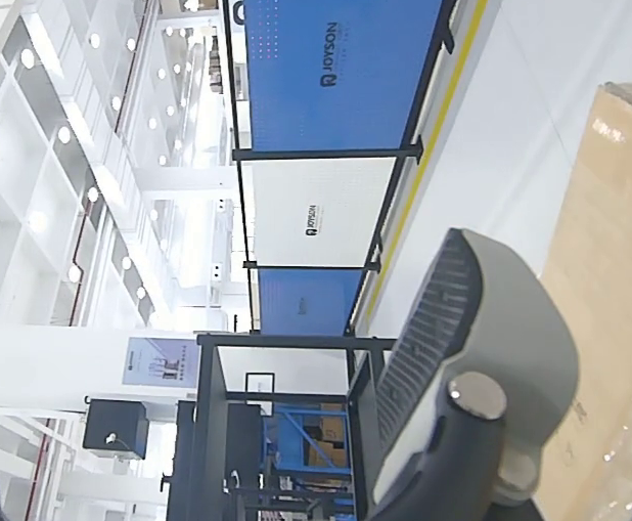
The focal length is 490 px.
The real-world distance between pixel (517, 376) and pixel (107, 430) is approximately 4257mm.
The camera sees pixel (517, 376) at a depth of 87mm.
Along the camera's viewing axis, pixel (16, 366) is 3577mm out.
